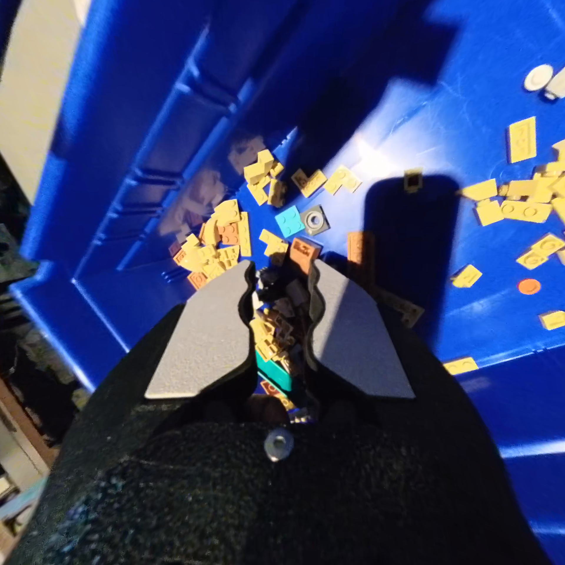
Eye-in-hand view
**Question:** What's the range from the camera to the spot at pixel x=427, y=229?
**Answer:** 131 mm

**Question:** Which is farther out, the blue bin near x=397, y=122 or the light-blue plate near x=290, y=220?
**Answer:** the light-blue plate

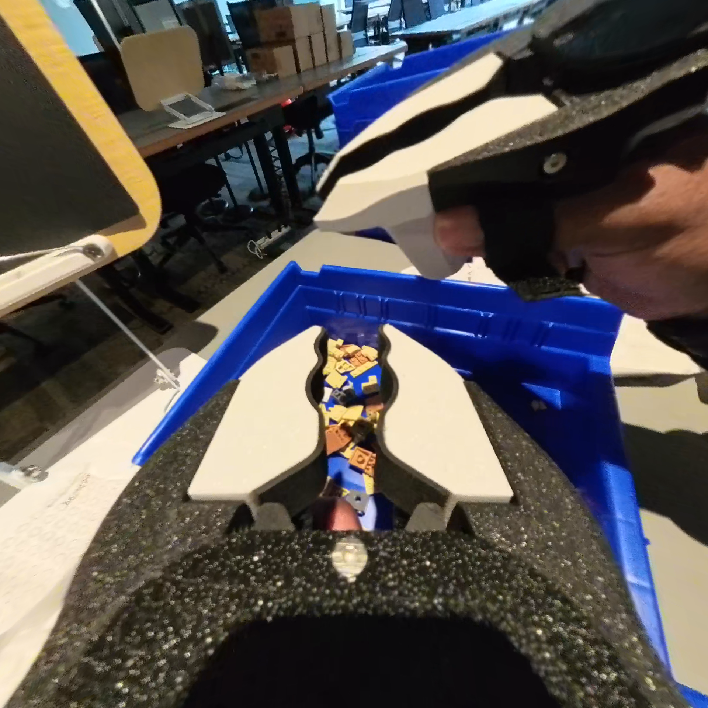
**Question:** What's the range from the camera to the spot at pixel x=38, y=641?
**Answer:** 165 mm

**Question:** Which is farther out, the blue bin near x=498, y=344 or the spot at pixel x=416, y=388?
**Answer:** the blue bin near x=498, y=344

